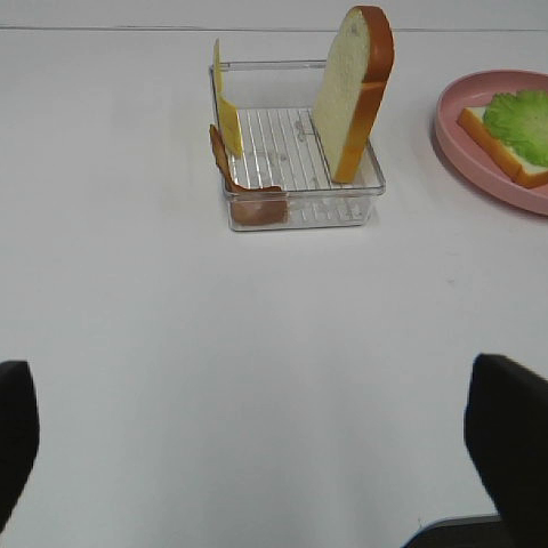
State the lateral offset of the bread slice at (361, 51) with respect to the gripper tips. I need it in inches.
right by 3.7
If the end effector travels 32 in straight along where it's pointed, does it stop short of the bread slice at (361, 51)?
no
